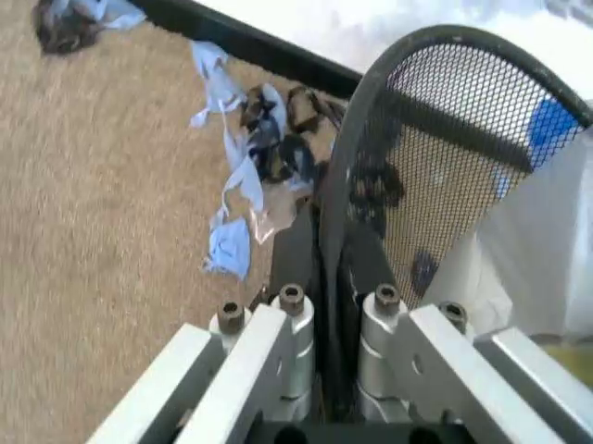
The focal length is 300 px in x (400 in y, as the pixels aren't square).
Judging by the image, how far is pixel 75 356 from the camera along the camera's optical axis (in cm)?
32.0

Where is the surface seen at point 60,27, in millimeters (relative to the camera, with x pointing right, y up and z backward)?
(-293, 182, -373)

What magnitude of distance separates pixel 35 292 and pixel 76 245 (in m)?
0.051

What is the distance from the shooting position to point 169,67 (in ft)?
1.356

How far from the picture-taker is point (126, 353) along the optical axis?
337 millimetres

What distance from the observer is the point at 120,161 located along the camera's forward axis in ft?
1.228

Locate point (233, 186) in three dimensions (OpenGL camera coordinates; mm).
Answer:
(-84, 35, -408)

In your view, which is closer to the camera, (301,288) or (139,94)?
(301,288)

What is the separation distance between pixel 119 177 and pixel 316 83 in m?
0.298

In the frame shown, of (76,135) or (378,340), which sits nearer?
(378,340)

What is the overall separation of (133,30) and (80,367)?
1.063 feet

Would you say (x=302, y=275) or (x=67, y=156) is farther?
(x=67, y=156)

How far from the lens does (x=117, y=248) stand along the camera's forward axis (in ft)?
1.165

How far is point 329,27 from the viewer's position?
0.398 m

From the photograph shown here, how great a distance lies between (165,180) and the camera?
0.388 meters

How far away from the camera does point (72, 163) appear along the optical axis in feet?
1.168

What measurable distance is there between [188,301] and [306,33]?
0.307 meters

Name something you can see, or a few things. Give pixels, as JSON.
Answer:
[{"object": "trash bin", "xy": [454, 157]}]
